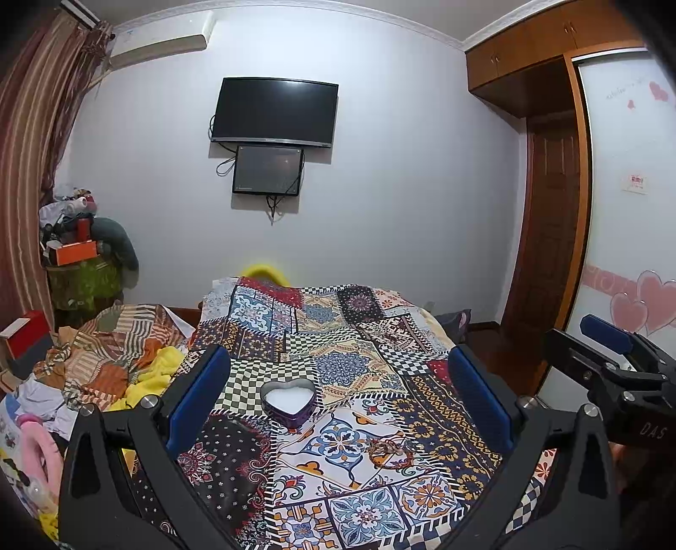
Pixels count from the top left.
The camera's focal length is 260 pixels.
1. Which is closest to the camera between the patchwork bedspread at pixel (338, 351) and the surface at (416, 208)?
I'd say the patchwork bedspread at pixel (338, 351).
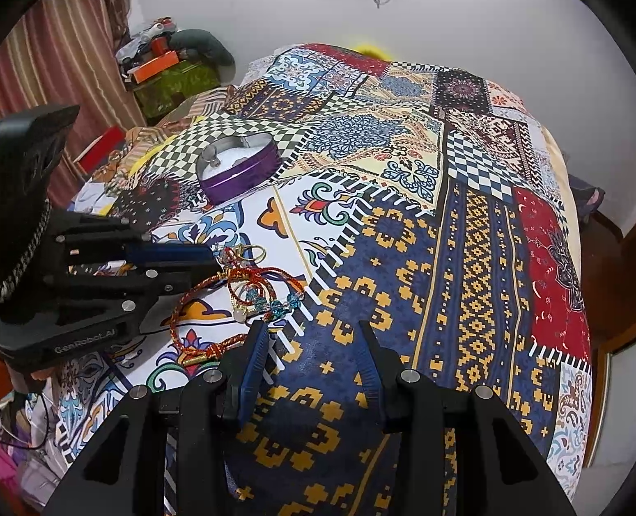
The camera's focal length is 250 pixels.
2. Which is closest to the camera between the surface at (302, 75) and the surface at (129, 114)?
I'd say the surface at (302, 75).
